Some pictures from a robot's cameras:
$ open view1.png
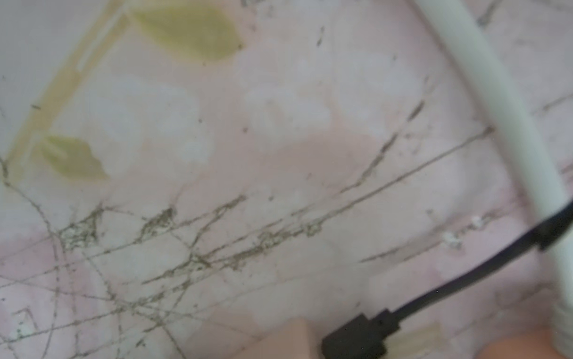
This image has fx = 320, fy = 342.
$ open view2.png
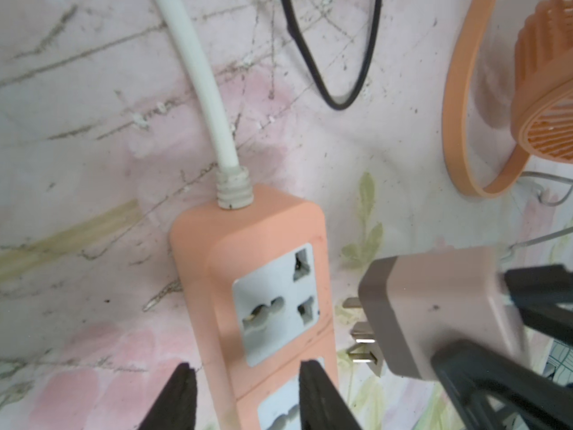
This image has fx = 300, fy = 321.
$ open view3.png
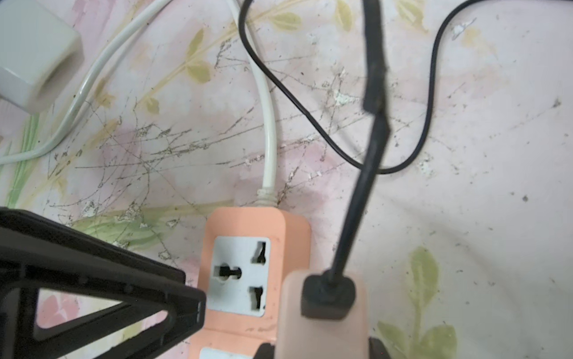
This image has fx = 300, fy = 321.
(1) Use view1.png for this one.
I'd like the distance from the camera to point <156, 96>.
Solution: 0.089 meters.
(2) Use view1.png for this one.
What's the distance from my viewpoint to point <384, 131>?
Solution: 0.090 meters.
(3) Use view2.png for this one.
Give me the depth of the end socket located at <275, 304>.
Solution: 0.111 meters.
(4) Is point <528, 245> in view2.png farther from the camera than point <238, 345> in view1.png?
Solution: Yes.
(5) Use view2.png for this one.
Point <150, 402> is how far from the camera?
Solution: 0.118 meters.
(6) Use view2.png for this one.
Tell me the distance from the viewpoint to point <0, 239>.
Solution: 0.076 meters.
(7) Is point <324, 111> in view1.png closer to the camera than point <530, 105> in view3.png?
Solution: Yes.
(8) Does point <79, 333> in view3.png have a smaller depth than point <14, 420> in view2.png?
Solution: No.
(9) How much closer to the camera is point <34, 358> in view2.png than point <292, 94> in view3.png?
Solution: 0.111 meters.
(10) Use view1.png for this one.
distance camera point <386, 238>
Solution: 0.093 meters.
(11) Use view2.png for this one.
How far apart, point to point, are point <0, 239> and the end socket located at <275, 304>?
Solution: 0.088 meters.
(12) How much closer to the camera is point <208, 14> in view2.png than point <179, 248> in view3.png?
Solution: 0.114 meters.
